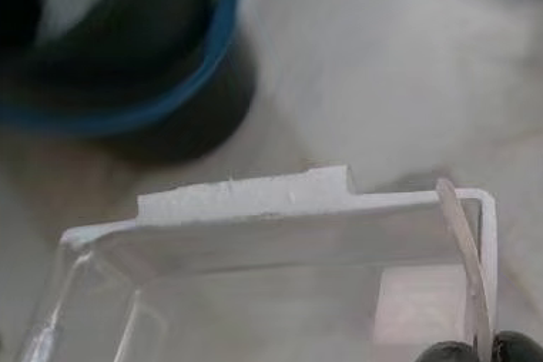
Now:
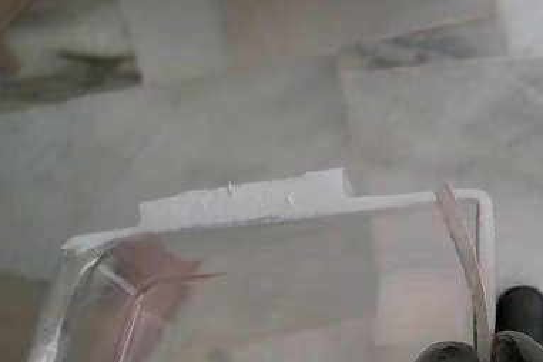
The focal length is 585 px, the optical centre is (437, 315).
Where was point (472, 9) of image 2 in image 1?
[295, 171]
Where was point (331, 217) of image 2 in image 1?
moved
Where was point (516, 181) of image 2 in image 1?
hidden
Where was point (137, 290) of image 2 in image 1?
moved
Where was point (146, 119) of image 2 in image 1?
out of view
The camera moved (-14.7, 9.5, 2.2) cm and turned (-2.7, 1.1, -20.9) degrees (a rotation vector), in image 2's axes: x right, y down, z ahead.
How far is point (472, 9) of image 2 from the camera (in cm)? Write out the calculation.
In image 1: (295, 171)
Lens distortion: small
Without the rotation = (295, 171) rotated by (2.7, -1.1, 20.9) degrees = (348, 97)
Disparity in x = 348 − 472 = -124 px
Pixels from centre = 348 − 437 = -89 px
Depth = (focal length × move right − pixels from centre × move ahead) / disparity = (585 × (-14.7) − (-89) × 2.2) / (-124) = (-8599.5 − (-195.8)) / (-124) = -8403.7 / (-124) = 67.8 cm
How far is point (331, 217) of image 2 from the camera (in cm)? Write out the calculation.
In image 1: it moved, so can't triangulate
Estimated depth ≈ 13.4 cm
